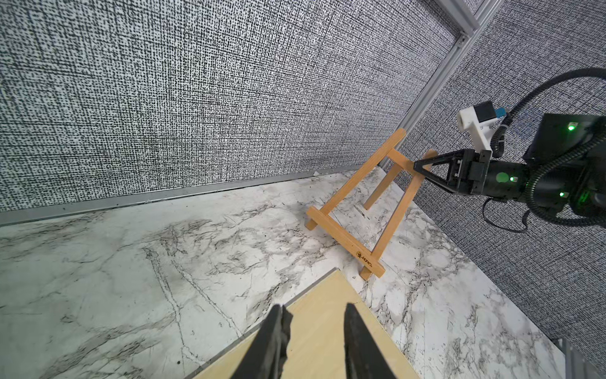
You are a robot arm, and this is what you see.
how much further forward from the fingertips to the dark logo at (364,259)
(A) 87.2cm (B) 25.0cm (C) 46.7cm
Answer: (B)
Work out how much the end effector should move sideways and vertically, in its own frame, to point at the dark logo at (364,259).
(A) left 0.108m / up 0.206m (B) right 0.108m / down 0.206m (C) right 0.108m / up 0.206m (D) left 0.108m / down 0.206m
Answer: (B)
